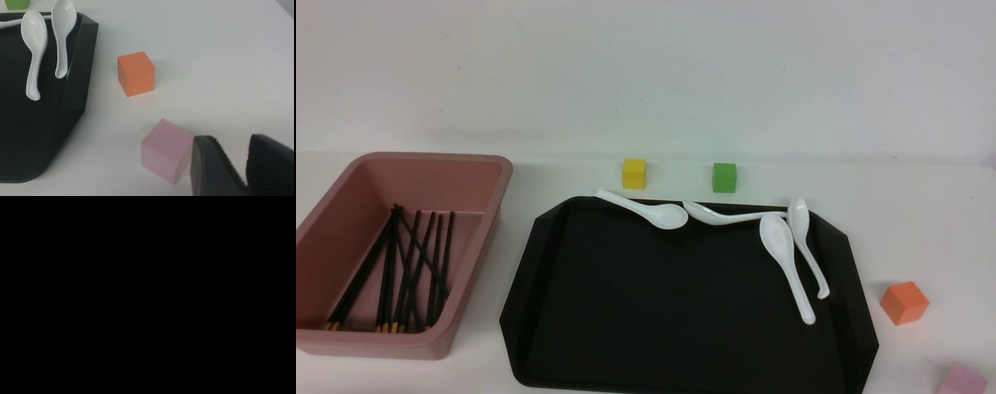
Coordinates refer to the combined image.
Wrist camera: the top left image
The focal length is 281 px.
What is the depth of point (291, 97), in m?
0.303
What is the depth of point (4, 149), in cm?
26.9
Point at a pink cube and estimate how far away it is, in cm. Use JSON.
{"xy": [165, 149], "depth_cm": 22.2}
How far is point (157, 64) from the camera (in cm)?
36.1
